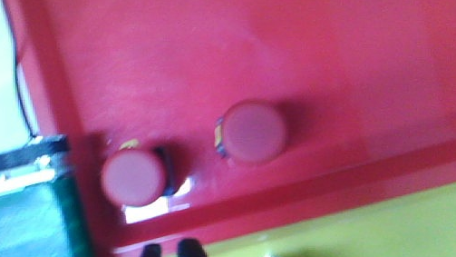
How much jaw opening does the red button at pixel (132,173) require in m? 0.037 m
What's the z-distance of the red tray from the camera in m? 0.334 m
